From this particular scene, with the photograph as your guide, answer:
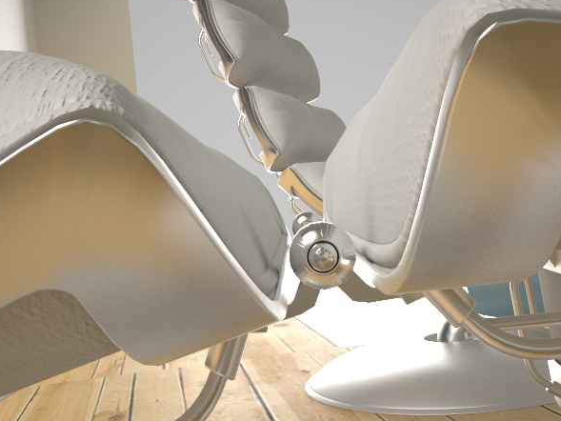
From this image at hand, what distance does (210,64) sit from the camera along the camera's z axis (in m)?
1.42

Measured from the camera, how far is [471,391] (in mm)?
1262

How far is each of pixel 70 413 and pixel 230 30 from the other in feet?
2.39

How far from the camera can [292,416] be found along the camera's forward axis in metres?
1.32

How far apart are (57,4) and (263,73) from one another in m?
5.70

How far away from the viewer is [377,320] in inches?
87.5

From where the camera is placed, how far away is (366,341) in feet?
6.31

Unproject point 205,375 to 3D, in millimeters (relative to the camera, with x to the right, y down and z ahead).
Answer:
(-152, 334, 1720)

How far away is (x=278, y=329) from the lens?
2.25 m

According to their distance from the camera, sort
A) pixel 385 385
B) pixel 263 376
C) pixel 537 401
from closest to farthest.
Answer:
1. pixel 537 401
2. pixel 385 385
3. pixel 263 376

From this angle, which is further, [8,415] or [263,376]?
[263,376]

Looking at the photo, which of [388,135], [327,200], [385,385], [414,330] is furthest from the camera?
[414,330]

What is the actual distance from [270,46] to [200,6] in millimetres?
149

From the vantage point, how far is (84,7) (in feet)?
22.1

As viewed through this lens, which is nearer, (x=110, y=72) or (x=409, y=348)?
(x=409, y=348)

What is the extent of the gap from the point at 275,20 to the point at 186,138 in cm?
158

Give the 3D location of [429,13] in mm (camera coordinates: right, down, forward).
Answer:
(41, -55, 233)

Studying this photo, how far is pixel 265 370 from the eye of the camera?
1.71 m

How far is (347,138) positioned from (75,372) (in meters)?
1.59

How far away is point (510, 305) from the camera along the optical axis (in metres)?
2.25

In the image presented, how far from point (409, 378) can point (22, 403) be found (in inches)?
30.3

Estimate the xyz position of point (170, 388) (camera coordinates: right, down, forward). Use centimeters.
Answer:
(-21, 34, 163)

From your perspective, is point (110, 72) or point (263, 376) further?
point (110, 72)
